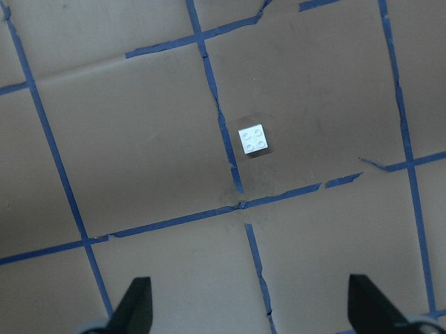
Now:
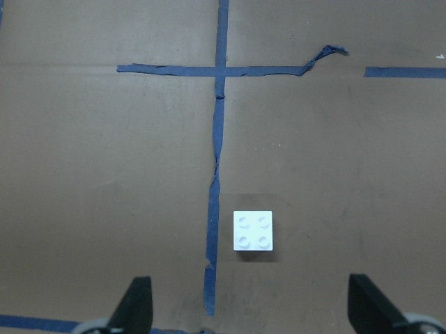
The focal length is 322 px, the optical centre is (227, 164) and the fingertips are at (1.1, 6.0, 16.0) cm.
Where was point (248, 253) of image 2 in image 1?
[254, 153]
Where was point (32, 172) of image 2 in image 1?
[99, 144]
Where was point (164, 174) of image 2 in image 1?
[186, 120]
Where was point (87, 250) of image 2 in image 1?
[156, 180]
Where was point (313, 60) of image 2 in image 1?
[261, 9]
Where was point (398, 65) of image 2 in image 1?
out of view
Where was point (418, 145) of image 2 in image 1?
[344, 52]
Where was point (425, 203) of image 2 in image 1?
[353, 90]
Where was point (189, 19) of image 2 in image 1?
[162, 1]
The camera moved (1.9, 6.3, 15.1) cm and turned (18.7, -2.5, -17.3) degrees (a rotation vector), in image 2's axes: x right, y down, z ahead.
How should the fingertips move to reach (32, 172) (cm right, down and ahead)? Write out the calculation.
Same point in image 1: (99, 144)
Lens distortion: small
Without the rotation = (99, 144) rotated by (-18.7, 2.5, 17.3) degrees = (109, 213)
Disparity in x = 109 - 32 = 77 px
Pixels from centre = 109 - 227 = -118 px
Depth = (focal length * move right - pixels from centre * move ahead) / disparity = (322 * 1.9 - (-118) * 15.1) / 77 = (611.8 - (-1781.8)) / 77 = 2393.6 / 77 = 31.1 cm
Right of the camera = (x - centre x) * depth / focal length = (32 - 227) * 31.1 / 322 = -18.8 cm
Down from the camera = (y - centre y) * depth / focal length = (172 - 164) * 31.1 / 322 = 0.8 cm
From the fingertips = (right, down, depth) - fingertips = (-18.8, 0.8, 31.1) - (1.1, 6.0, 16.0) = (-19.9, -5.2, 15.1) cm
Would closing now pinch that exact spot? no
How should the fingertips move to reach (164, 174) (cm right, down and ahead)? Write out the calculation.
Same point in image 1: (186, 120)
Lens distortion: small
Without the rotation = (186, 120) rotated by (-18.7, 2.5, 17.3) degrees = (199, 216)
Disparity in y = 216 - 174 = 42 px
Pixels from centre = 216 - 164 = 52 px
Depth = (focal length * move down - pixels from centre * move ahead) / disparity = (322 * 6.3 - 52 * 15.1) / 42 = (2028.6 - 785.2) / 42 = 1243.4 / 42 = 29.6 cm
Right of the camera = (x - centre x) * depth / focal length = (164 - 227) * 29.6 / 322 = -5.8 cm
Down from the camera = (y - centre y) * depth / focal length = (174 - 164) * 29.6 / 322 = 0.9 cm
From the fingertips = (right, down, depth) - fingertips = (-5.8, 0.9, 29.6) - (1.1, 6.0, 16.0) = (-6.9, -5.1, 13.6) cm
Would closing now pinch that exact spot? no
